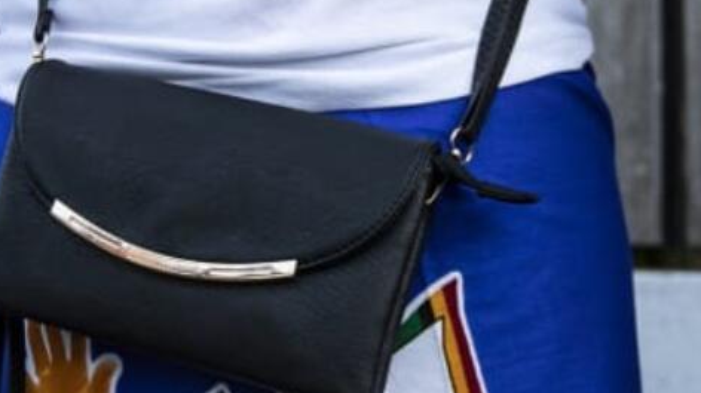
For this image, is the gold metal clasp on handbag seen at (168, 258) less than 0.7 m away from the camera? Return a boolean.

false

What's the distance between the gold metal clasp on handbag seen at (168, 258) and the handbag flap seen at (208, 169)?

0.05 m

How far into the scene is the handbag flap seen at (208, 169), counting from the camera?

1.62 m

How far away from the viewer does the surface at (100, 229) sit?

1.64 m

If you stretched a string from the surface at (180, 242) straight to the surface at (100, 229), how long would it be?

0.05 m

If I'm looking through this camera, how far away is the surface at (180, 242)?

1.62 m

